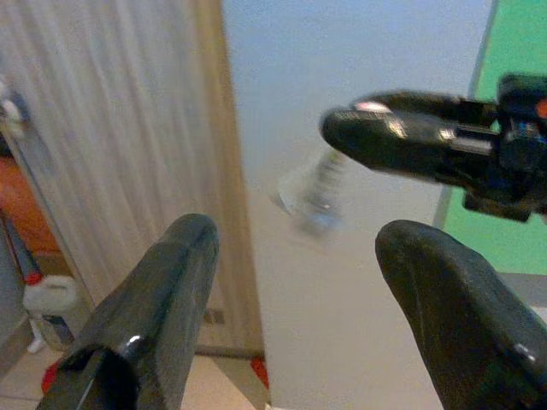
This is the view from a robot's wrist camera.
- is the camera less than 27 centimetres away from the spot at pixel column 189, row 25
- No
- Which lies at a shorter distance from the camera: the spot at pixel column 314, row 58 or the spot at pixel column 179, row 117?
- The spot at pixel column 314, row 58
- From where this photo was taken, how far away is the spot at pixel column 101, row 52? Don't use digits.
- Fifty-eight centimetres
